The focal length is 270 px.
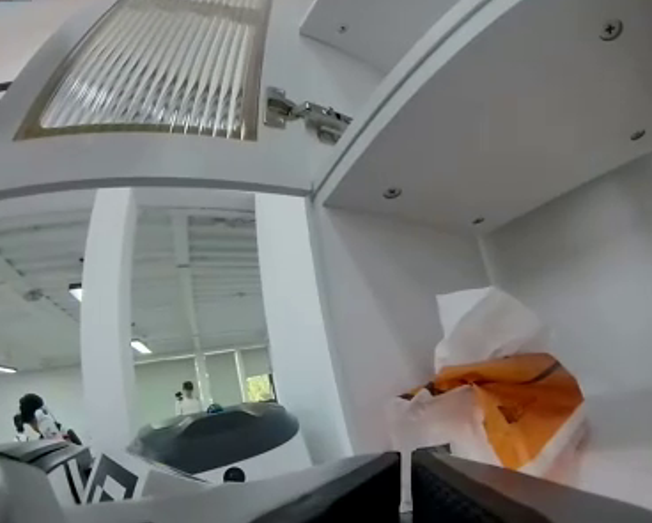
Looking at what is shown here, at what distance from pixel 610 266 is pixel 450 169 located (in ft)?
0.667

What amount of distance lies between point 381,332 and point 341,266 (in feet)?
0.203

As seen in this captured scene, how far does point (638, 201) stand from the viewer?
155mm

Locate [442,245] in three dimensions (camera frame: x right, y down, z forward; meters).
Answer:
(0.125, -0.021, 0.279)

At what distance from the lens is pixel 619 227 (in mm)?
173

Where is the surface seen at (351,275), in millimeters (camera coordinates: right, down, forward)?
(20, 11, 217)

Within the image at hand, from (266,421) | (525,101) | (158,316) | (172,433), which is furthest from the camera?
(158,316)

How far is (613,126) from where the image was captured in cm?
12.7

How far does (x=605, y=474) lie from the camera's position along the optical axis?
12.7cm

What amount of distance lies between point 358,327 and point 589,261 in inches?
10.20

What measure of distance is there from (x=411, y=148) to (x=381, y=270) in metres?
0.102

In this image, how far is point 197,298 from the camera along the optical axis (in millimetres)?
3567

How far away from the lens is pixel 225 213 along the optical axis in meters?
2.273

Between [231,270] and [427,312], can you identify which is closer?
[427,312]

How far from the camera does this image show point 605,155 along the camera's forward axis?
0.157 m

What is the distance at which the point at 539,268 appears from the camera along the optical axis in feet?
0.828

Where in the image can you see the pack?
(516, 394)

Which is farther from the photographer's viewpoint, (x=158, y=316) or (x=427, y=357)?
(x=158, y=316)
